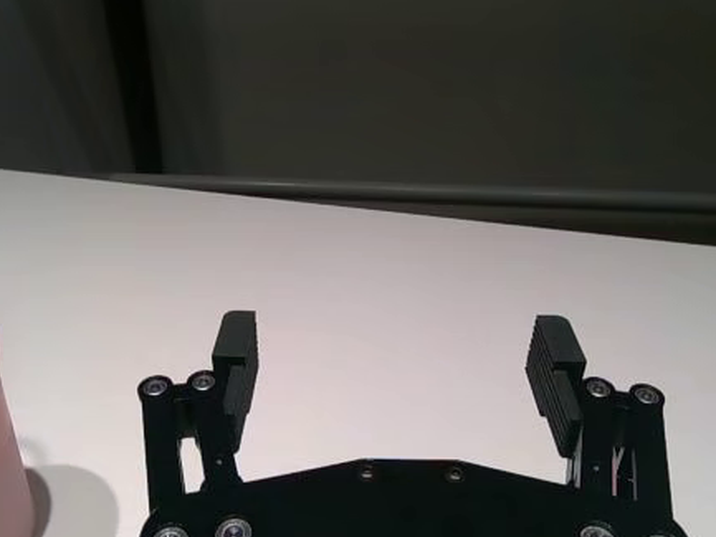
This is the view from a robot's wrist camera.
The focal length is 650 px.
Operator: How far from the camera would you say the point at (60, 410) is, in cm? Reply in plain English.
Robot: From the look of it, the point at (60, 410) is 30.2 centimeters from the camera.
Operator: the point at (443, 337) vs the point at (65, 80), which is further away
Reply in plain English.
Robot: Of the point at (443, 337) and the point at (65, 80), the one farther from the camera is the point at (65, 80).
Operator: i need the depth for the point at (420, 80)
Measure in cm. Reply in plain English.
Robot: Looking through the camera, the point at (420, 80) is about 87.9 centimeters away.
Operator: What's the depth of the point at (457, 384) in this frame, in cm? Reply in plain English.
Robot: The estimated depth of the point at (457, 384) from the camera is 31.8 centimeters.
Operator: Kindly provide the distance between the point at (60, 410) and the point at (116, 25). Measure in cm. Reply in plain English.
Robot: Taking depth into account, the point at (60, 410) and the point at (116, 25) are 75.9 centimeters apart.
Operator: The point at (116, 25) is it farther from camera than the point at (366, 430)? True or false?
Robot: True.
